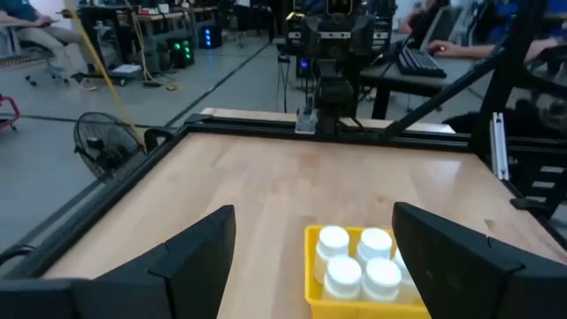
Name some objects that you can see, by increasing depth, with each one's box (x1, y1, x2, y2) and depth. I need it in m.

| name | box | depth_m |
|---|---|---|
| white plastic bottle | [361, 258, 401, 303] | 0.300 |
| white plastic bottle | [322, 255, 362, 300] | 0.301 |
| white plastic bottle | [315, 226, 349, 284] | 0.342 |
| white plastic bottle | [356, 228, 392, 269] | 0.342 |
| black keyboard | [397, 47, 447, 78] | 1.113 |
| black fan | [74, 113, 143, 179] | 1.595 |
| red stool | [0, 95, 20, 130] | 2.526 |
| office chair | [20, 41, 69, 87] | 3.506 |
| black computer tower | [167, 37, 195, 68] | 4.195 |
| black computer tower | [198, 26, 222, 49] | 4.725 |

